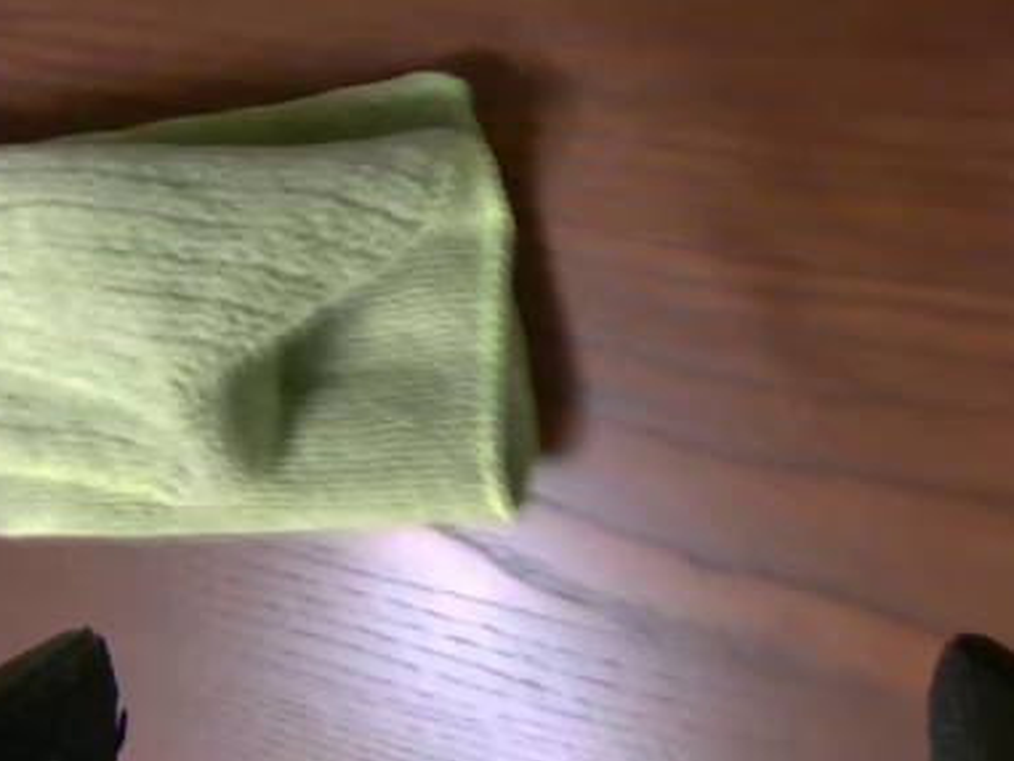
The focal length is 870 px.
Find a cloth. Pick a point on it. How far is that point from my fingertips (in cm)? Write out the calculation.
Where the fingertips would meet: pixel (509, 701), depth ≈ 9.5 cm
Cloth: pixel (155, 331), depth ≈ 18.1 cm
Forward = object depth - fingertip depth = 18.1 - 9.5 = 8.6 cm
Right of the fingertips ≈ -7.4 cm
Down from the fingertips ≈ -4.6 cm
Straight-line distance = √(forward² + right² + down²) = √(8.6² + (-7.4)² + (-4.6)²) = 12.2 cm
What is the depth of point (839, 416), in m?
0.170
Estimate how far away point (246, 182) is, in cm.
17.5
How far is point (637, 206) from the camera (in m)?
0.175
